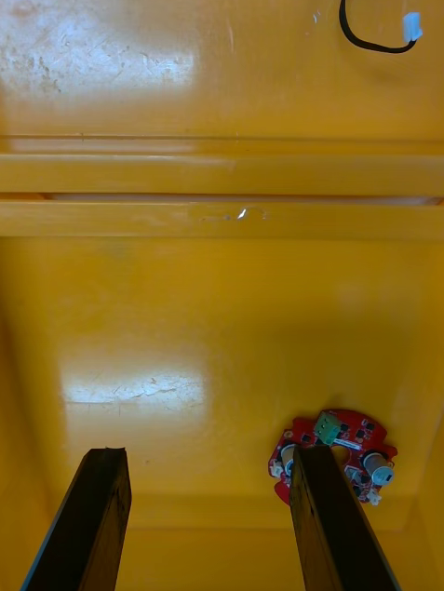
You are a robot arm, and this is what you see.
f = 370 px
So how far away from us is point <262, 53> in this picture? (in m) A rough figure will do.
~0.18 m
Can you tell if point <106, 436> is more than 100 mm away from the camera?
Yes
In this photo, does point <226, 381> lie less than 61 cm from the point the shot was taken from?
Yes
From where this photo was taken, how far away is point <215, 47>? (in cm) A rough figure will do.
~17 cm
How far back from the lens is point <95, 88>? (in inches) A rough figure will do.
~7 in
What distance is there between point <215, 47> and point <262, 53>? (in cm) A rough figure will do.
~2 cm
